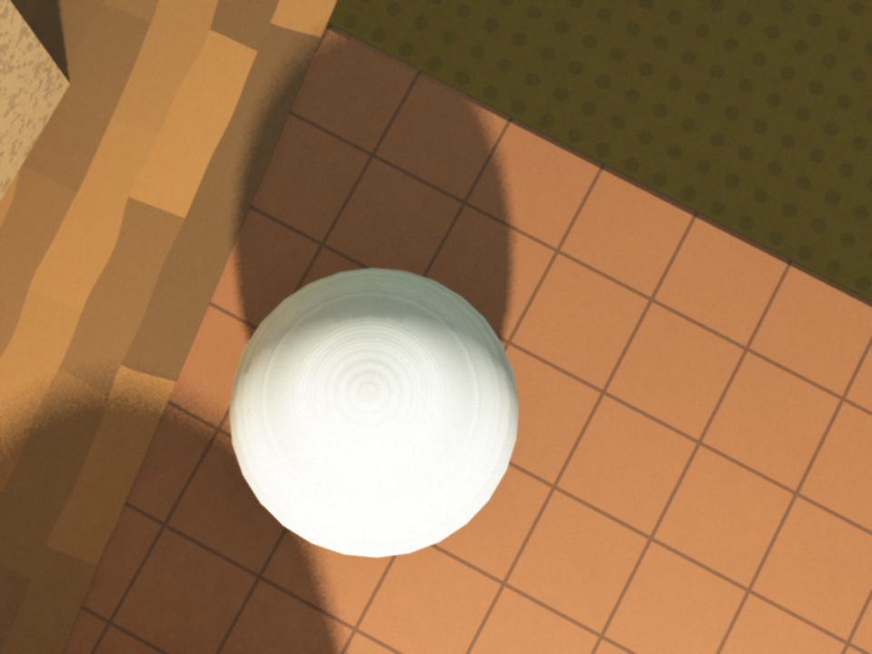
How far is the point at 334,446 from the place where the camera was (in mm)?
269

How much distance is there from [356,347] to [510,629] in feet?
0.267

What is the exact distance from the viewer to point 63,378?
0.326 m

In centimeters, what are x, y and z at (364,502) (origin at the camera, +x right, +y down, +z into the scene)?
(-1.3, 3.2, 27.2)

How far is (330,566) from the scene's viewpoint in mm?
319

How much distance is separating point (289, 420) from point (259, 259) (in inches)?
2.68

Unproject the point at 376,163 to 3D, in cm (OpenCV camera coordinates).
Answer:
(-1.3, -3.6, 33.5)

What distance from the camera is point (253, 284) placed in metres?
0.330

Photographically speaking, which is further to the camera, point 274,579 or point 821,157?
point 821,157

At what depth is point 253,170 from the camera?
334 millimetres

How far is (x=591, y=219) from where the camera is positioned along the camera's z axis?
333mm

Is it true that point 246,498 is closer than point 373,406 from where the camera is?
No

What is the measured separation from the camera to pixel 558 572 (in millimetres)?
319

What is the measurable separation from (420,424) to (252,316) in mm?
73

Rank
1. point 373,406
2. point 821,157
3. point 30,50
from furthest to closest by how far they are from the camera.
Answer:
point 821,157
point 30,50
point 373,406

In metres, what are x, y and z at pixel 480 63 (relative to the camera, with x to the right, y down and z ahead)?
(0.038, -0.224, 1.273)

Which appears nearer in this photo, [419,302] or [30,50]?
[419,302]

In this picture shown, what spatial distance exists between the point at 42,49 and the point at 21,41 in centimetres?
1.1

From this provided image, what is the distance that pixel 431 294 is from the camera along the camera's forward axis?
0.284 m

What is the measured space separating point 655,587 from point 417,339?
0.086 m

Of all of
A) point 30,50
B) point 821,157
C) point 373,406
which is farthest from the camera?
point 821,157

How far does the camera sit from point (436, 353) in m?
0.274
